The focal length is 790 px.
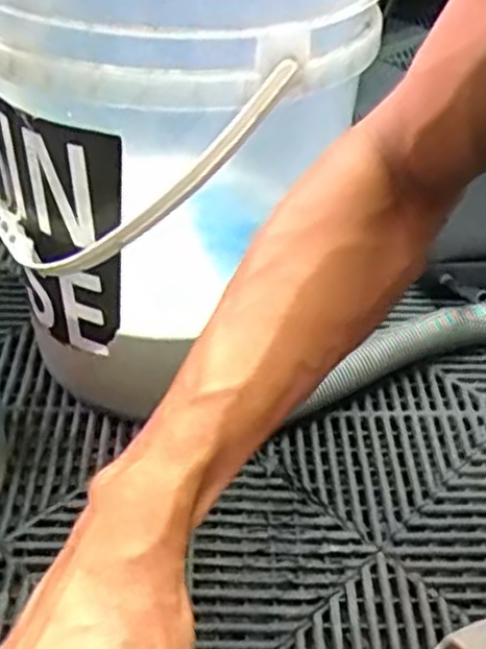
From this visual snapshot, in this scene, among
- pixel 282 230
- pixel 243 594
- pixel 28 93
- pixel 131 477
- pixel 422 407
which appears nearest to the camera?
pixel 131 477

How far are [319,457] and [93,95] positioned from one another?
351 millimetres

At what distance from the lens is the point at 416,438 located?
689mm

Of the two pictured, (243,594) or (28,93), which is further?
(243,594)

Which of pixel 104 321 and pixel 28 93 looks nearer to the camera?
pixel 28 93

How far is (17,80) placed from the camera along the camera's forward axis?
498 mm

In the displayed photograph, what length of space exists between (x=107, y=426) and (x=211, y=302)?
0.464ft

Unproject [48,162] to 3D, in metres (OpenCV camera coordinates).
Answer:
(-0.130, -0.108, 0.535)

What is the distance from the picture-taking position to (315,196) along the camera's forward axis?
1.337ft

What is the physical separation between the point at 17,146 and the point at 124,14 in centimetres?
15.4

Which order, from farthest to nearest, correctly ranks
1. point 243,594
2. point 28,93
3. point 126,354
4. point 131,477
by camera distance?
point 126,354, point 243,594, point 28,93, point 131,477

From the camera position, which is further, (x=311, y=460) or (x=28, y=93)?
(x=311, y=460)

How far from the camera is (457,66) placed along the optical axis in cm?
34.3

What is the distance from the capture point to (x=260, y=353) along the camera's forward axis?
38.2 cm

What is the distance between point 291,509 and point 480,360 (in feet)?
0.849

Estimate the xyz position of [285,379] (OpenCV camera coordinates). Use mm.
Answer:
(21, 27, 386)

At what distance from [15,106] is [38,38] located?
0.219ft

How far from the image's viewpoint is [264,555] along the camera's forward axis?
1.919ft

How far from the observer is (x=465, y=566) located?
588 millimetres

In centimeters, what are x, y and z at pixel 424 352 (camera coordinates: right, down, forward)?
(16.9, 2.6, 73.3)

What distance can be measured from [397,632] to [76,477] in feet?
0.889

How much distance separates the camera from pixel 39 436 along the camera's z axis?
670mm

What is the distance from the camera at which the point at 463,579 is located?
1.900 feet
